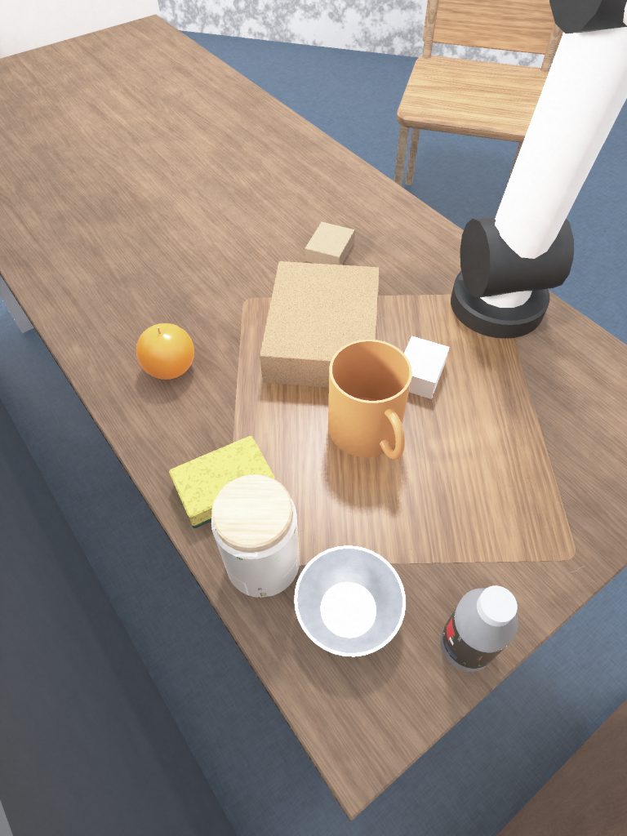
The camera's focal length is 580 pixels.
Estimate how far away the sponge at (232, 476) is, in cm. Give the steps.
True size ~ 10.3 cm
Edges: (181, 499), (266, 462)
Apparent size = sqrt((266 - 181)**2 + (499 - 462)**2) = 93 px
Depth = focal length * true size / apparent size = 580 * 10.3 / 93 = 64.2 cm
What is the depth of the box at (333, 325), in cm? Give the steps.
True size ~ 14.4 cm
Edges: (267, 321), (376, 328)
Apparent size = sqrt((376 - 267)**2 + (328 - 321)**2) = 109 px
Depth = focal length * true size / apparent size = 580 * 14.4 / 109 = 76.6 cm
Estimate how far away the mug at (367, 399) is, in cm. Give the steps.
True size ~ 14.1 cm
Edges: (364, 457), (372, 339)
Apparent size = sqrt((372 - 364)**2 + (457 - 339)**2) = 118 px
Depth = focal length * true size / apparent size = 580 * 14.1 / 118 = 69.3 cm
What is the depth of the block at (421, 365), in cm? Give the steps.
True size ~ 7.4 cm
Edges: (414, 392), (429, 341)
Apparent size = sqrt((429 - 414)**2 + (392 - 341)**2) = 53 px
Depth = focal length * true size / apparent size = 580 * 7.4 / 53 = 81.0 cm
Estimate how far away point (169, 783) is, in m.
0.770
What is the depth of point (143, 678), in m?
1.119
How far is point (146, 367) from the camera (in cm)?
74.6
